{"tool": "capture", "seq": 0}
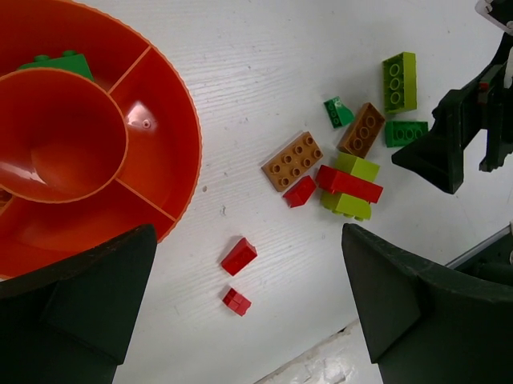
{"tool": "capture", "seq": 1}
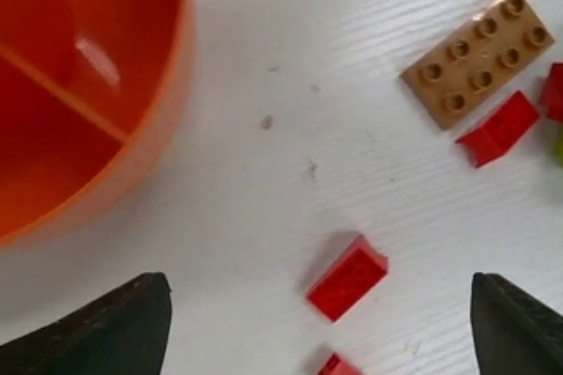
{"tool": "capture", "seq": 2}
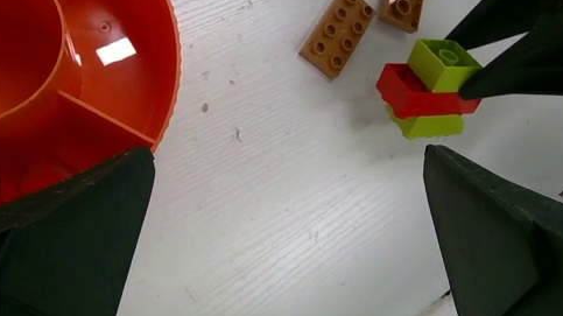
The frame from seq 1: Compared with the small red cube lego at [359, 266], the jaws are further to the left in the image.
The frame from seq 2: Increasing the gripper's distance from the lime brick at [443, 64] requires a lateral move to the left.
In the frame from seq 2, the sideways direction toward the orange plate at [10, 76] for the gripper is left.
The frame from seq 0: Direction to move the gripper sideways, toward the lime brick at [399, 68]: right.
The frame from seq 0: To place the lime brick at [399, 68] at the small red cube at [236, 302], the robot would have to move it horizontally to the left in the image.
